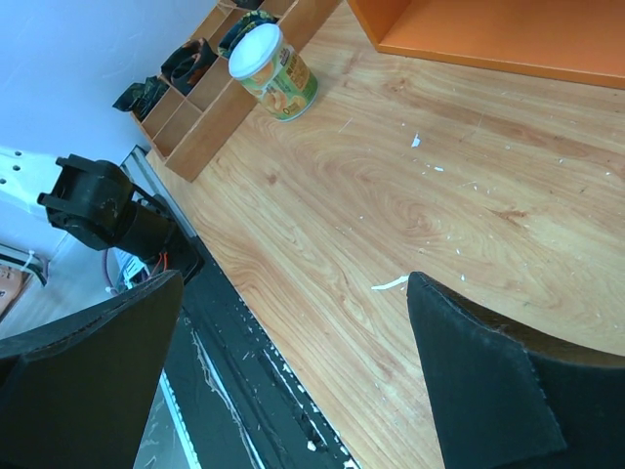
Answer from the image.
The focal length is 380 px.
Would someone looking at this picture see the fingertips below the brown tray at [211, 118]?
Yes
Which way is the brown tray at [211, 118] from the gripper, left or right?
Left
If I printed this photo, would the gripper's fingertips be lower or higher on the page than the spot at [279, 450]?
Higher
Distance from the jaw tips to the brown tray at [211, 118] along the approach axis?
0.376 metres
